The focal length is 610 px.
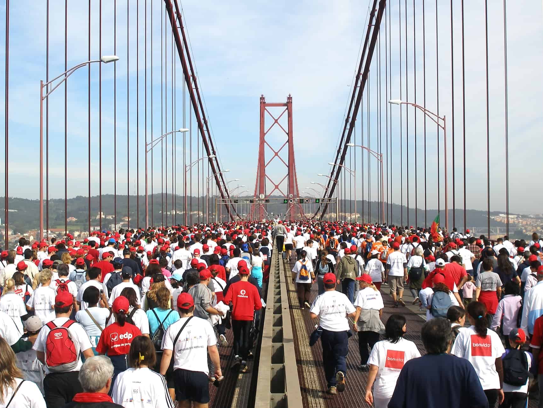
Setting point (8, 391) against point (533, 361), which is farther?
point (533, 361)

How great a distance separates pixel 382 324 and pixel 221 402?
2.22 m

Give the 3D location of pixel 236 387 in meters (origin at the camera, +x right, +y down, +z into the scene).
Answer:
(-0.39, 2.05, 6.79)

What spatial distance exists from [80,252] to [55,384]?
22.9 ft

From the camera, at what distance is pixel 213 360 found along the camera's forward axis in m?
5.25

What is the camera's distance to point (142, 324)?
5.30 meters

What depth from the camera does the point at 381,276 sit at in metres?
11.9

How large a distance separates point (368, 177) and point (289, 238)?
1416 inches

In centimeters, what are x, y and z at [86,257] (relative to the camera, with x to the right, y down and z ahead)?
(-338, 98, 1109)

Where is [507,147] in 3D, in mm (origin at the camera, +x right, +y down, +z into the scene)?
(10249, -2452, 26495)

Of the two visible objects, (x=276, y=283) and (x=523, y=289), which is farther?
(x=276, y=283)

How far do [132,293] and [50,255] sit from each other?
6712 mm

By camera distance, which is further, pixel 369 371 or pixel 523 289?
pixel 523 289

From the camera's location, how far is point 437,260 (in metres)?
10.4

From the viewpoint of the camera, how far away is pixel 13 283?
651 cm

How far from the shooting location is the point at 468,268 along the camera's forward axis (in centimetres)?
1192

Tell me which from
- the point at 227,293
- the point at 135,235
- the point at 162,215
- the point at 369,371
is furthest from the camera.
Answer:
the point at 162,215

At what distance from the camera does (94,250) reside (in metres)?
11.7

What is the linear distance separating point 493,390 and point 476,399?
4.53 feet

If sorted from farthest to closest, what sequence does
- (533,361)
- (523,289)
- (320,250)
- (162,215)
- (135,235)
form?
(162,215) → (135,235) → (320,250) → (523,289) → (533,361)

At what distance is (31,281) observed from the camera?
922cm

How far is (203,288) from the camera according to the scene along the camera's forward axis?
6.87 m

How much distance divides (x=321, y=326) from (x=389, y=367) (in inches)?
88.6
